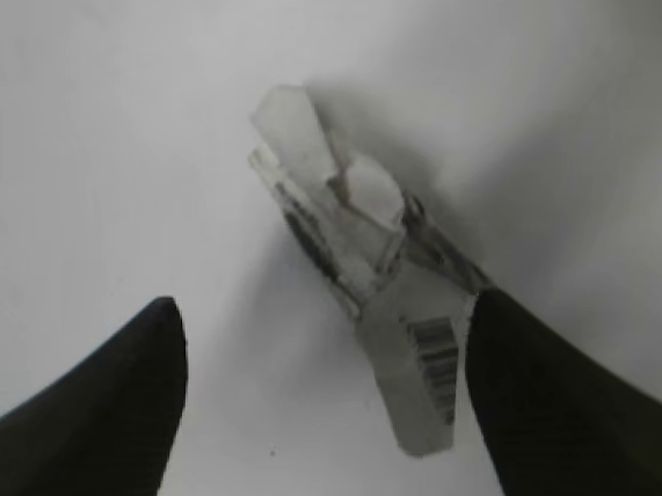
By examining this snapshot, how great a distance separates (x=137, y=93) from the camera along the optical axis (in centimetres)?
15.3

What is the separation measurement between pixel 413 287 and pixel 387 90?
5.3 centimetres

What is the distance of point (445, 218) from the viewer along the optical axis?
0.157 meters

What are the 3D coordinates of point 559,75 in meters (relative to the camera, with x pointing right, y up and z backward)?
(0.057, 0.043, -0.142)

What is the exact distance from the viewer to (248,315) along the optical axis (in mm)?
174

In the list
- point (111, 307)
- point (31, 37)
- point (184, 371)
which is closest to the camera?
point (184, 371)

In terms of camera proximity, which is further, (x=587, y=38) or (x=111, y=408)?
(x=587, y=38)

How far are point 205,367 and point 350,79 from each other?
99mm

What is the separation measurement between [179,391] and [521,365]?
0.224 ft

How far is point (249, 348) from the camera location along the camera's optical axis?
0.583 ft

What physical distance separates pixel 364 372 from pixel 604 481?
0.109m

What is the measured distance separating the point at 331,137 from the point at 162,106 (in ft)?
0.153

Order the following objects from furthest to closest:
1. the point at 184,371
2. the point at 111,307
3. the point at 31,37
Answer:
1. the point at 111,307
2. the point at 31,37
3. the point at 184,371

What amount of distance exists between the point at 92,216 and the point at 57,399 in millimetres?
96

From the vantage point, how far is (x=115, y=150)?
0.159m

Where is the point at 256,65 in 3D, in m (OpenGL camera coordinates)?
(-0.019, 0.048, -0.147)

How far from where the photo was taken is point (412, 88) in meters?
0.146

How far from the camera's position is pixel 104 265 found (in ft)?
0.565

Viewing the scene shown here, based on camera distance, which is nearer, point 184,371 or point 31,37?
point 184,371

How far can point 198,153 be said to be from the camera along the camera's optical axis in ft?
0.515

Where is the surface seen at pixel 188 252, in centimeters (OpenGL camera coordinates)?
(-4.2, -0.1, -16.8)

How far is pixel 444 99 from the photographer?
146 millimetres

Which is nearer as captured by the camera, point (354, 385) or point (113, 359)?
point (113, 359)
